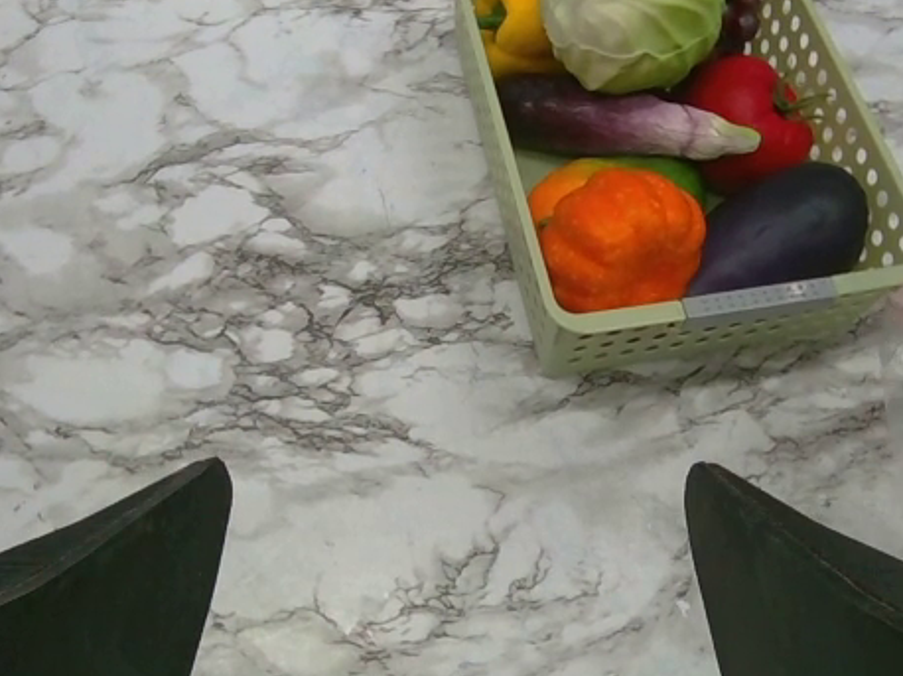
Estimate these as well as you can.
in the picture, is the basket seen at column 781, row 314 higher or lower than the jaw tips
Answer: In the picture, the basket seen at column 781, row 314 appears higher than the jaw tips.
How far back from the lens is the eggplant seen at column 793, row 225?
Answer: The eggplant seen at column 793, row 225 sits about 16.0 inches away.
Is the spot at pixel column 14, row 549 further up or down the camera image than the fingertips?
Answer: In the camera image, the spot at pixel column 14, row 549 appears further down.
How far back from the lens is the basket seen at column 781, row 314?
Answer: The basket seen at column 781, row 314 sits about 15.1 inches away.
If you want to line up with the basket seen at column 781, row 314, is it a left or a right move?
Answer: The basket seen at column 781, row 314? right.
